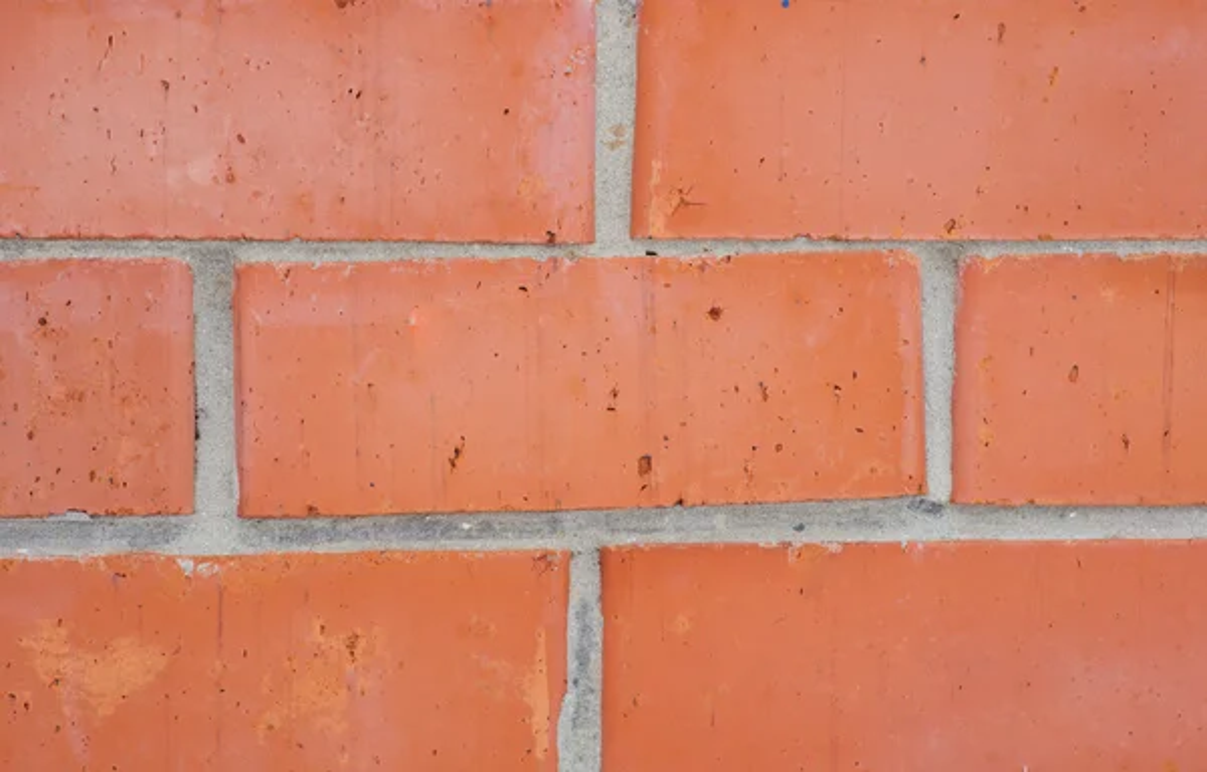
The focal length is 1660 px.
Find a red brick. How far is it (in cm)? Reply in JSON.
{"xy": [574, 380], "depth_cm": 60.3}
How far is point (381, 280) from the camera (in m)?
0.598
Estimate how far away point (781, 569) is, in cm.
61.8
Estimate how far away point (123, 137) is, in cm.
59.4
